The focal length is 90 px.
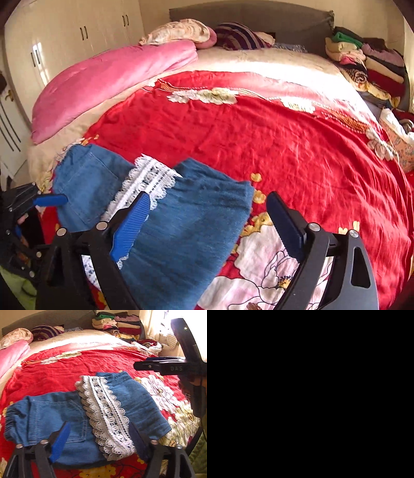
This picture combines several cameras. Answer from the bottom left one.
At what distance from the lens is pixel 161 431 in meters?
0.159

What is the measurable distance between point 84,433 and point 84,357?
1.131ft

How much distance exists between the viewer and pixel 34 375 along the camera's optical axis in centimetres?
28.1

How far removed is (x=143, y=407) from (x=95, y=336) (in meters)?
0.996

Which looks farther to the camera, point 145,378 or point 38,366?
point 38,366

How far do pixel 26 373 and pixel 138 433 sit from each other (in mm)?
440

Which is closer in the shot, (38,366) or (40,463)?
(40,463)

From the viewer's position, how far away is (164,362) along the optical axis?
121 millimetres

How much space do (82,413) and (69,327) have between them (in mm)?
1993

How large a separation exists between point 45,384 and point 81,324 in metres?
1.925

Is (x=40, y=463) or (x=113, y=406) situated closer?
(x=40, y=463)

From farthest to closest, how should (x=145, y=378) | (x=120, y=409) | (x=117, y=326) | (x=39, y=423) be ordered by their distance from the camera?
1. (x=117, y=326)
2. (x=145, y=378)
3. (x=120, y=409)
4. (x=39, y=423)

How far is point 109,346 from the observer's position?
0.571 m

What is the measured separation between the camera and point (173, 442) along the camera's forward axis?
16.4 centimetres

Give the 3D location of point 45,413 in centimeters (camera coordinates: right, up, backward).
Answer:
(-11.2, -3.6, -15.4)

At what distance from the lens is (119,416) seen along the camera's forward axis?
7.06 inches

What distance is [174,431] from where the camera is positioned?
0.182 metres

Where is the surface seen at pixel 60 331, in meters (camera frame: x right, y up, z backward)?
(-0.686, 1.028, -1.168)

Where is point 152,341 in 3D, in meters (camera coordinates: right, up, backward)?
(0.917, 0.984, -1.363)

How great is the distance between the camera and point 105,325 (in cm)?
135.6

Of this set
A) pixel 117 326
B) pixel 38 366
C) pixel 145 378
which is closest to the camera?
pixel 145 378

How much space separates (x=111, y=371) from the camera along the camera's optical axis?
333 millimetres

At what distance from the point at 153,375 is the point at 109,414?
0.261m
